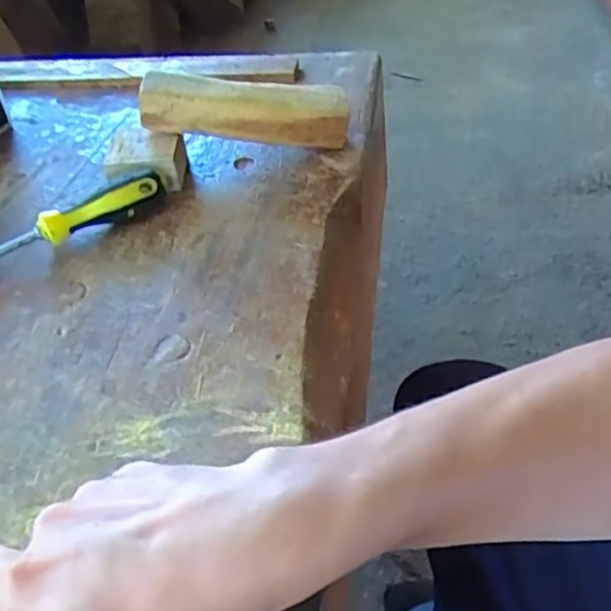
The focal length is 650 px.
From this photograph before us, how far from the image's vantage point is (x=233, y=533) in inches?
8.92

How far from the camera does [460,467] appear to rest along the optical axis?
25.1 cm

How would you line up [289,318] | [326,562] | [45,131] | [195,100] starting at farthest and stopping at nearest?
1. [45,131]
2. [195,100]
3. [289,318]
4. [326,562]

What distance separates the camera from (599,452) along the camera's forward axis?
0.27 meters

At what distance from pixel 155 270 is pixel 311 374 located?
0.16m

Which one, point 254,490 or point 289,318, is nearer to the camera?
point 254,490

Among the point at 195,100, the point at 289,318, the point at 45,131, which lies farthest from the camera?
the point at 45,131

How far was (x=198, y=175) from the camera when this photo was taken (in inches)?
22.75

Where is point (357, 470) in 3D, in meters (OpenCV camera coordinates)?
(0.020, 0.062, 0.245)

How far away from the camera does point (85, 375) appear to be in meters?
0.42

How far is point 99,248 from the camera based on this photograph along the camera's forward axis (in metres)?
0.52

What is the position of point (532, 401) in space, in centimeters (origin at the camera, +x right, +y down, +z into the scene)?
(9.5, 4.0, 27.3)

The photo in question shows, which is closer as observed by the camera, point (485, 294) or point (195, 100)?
point (195, 100)

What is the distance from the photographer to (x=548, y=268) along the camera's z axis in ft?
4.72

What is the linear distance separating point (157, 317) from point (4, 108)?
380 mm

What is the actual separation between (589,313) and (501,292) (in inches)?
7.05

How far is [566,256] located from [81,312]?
1.24 metres

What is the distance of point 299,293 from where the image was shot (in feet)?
1.49

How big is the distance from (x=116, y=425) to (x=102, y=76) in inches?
18.64

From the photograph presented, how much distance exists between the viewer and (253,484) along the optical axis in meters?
0.24

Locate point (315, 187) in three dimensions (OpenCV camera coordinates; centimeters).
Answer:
(0.8, -9.9, 54.4)

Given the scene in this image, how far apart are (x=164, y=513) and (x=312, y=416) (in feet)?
0.52

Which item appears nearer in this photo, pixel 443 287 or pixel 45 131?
pixel 45 131
